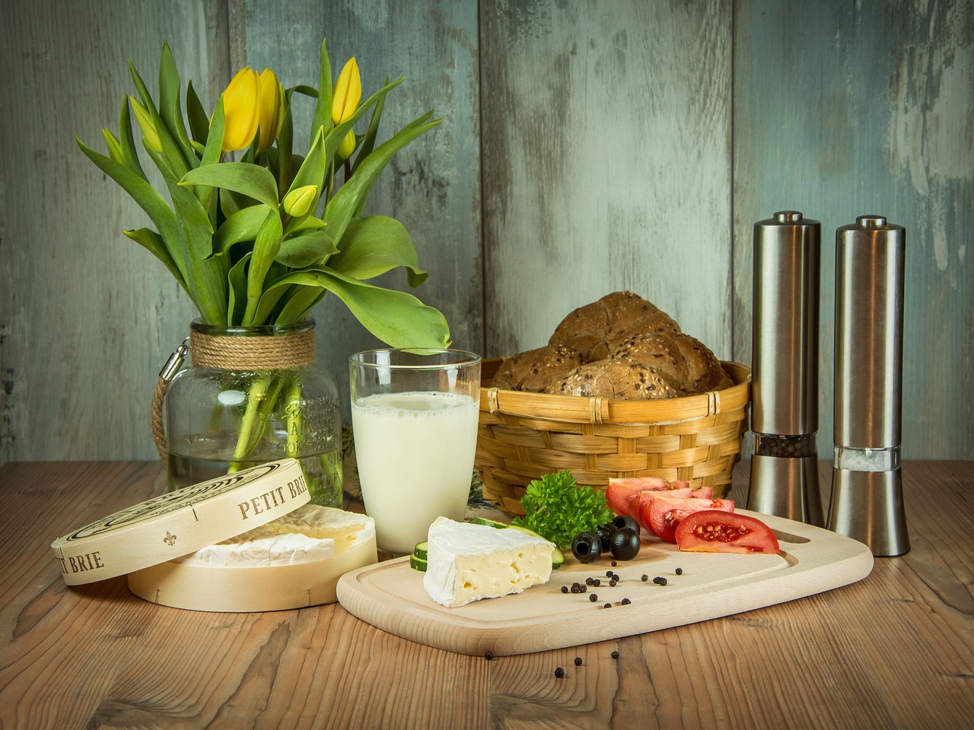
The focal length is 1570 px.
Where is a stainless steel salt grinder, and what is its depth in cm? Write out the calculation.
Position in the image: (870, 388)
Edge pixels: (870, 215), (873, 553)
Size in pixels = √((873 - 870)² + (553 - 215)²) = 338 px
True size ≈ 21.6 cm
Depth = focal length × true size / size in pixels = 1570 × 21.6 / 338 = 100.3 cm
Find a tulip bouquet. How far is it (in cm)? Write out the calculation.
Position in the image: (272, 217)
Edge pixels: (167, 46), (338, 478)
Size in pixels = √((338 - 167)² + (478 - 46)²) = 465 px
True size ≈ 30.9 cm
Depth = focal length × true size / size in pixels = 1570 × 30.9 / 465 = 104.3 cm
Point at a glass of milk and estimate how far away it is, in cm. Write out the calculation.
Position in the image: (413, 437)
Edge pixels: (407, 553), (419, 350)
Size in pixels = √((419 - 407)² + (553 - 350)²) = 203 px
True size ≈ 13.1 cm
Depth = focal length × true size / size in pixels = 1570 × 13.1 / 203 = 101.3 cm
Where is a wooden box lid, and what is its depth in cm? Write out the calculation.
Position in the image: (179, 523)
Edge pixels: (58, 563), (304, 480)
Size in pixels = √((304 - 58)² + (563 - 480)²) = 260 px
True size ≈ 15.4 cm
Depth = focal length × true size / size in pixels = 1570 × 15.4 / 260 = 93.0 cm
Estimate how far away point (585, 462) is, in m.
1.058
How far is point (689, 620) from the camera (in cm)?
91.3
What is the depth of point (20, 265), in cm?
127.6
